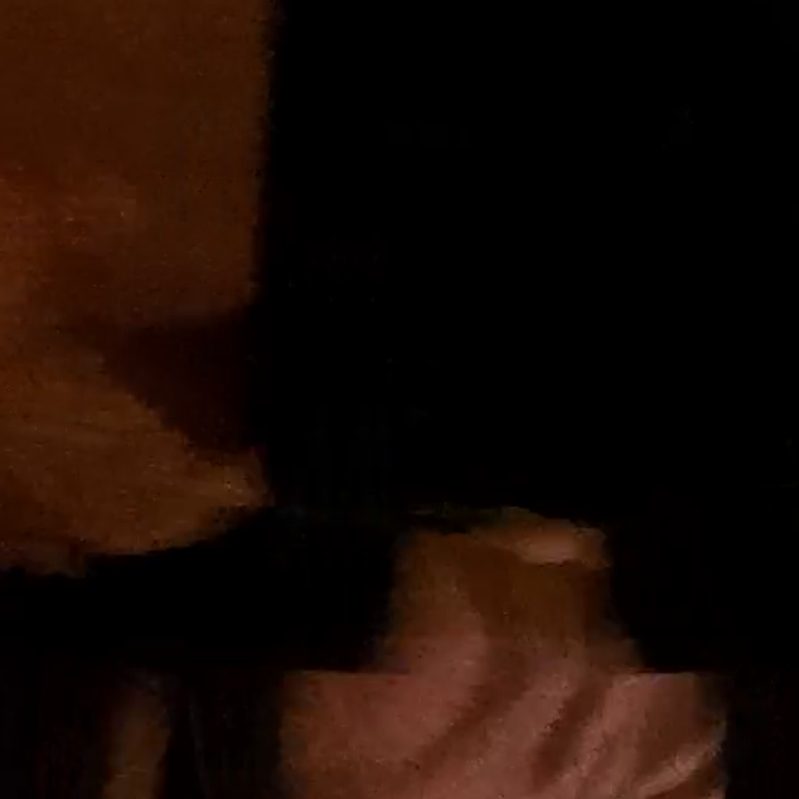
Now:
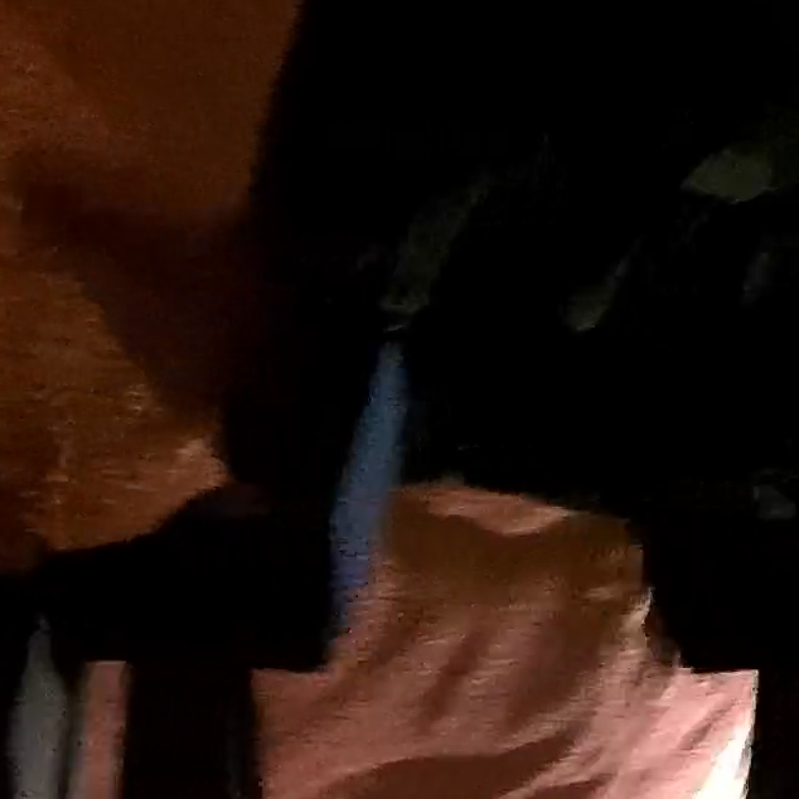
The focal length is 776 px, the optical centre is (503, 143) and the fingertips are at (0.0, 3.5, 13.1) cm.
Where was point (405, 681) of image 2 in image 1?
[511, 737]
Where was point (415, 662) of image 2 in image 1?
[520, 717]
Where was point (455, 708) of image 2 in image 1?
[573, 761]
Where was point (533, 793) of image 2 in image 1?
out of view
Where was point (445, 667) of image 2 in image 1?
[555, 721]
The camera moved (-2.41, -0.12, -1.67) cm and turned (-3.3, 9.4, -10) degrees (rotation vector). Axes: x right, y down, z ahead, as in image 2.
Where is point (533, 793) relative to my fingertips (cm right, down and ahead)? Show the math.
Same point in image 1: out of view, so can't triangulate
Estimated depth ~ 19.1 cm
Right of the camera ~ 1.0 cm
Down from the camera ~ 21.8 cm
From the fingertips = (right, down, depth) - fingertips = (1.0, 21.8, 19.1) - (0.0, 3.5, 13.1) = (1.0, 18.3, 6.0) cm
Between the fingers? no
